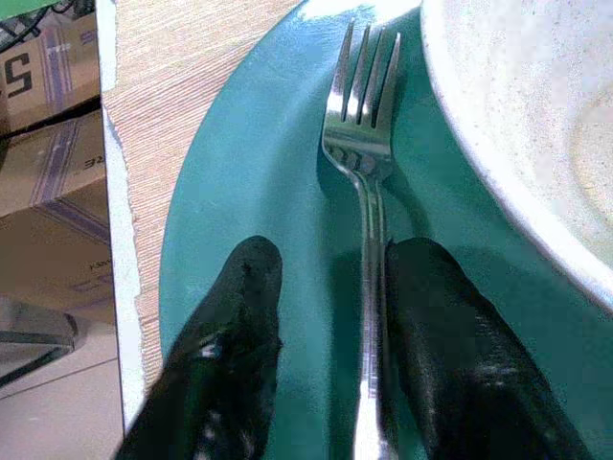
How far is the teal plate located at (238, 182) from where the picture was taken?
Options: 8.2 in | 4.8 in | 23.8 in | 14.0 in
4.8 in
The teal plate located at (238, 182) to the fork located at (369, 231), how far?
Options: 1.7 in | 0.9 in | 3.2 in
1.7 in
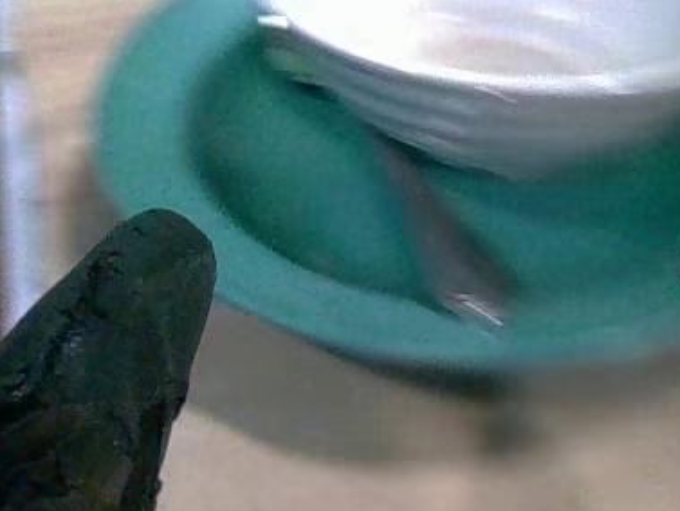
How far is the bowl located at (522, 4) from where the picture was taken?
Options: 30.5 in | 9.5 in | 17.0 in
9.5 in
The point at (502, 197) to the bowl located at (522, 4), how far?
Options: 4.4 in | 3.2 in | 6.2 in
3.2 in
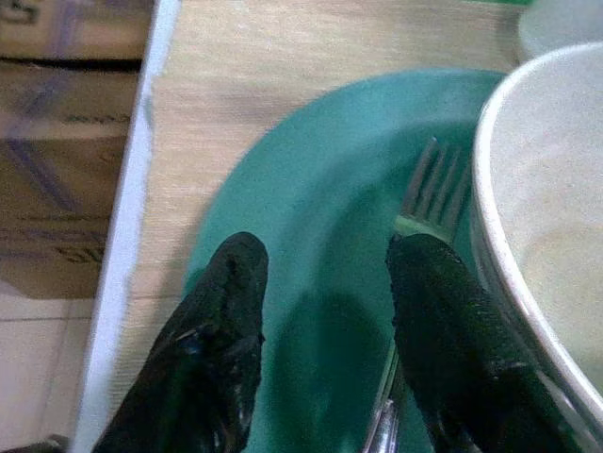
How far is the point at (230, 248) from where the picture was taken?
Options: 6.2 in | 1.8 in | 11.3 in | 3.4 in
3.4 in
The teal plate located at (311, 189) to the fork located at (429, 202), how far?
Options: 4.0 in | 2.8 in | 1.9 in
1.9 in
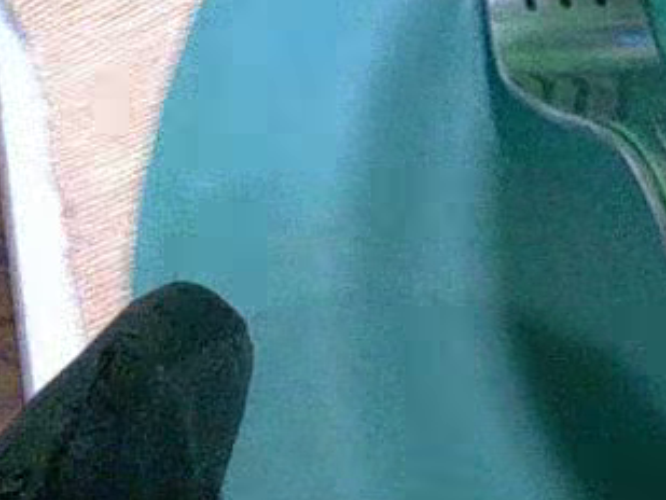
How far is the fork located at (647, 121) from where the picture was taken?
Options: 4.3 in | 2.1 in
4.3 in
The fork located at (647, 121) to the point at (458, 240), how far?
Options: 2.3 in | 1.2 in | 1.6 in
1.2 in
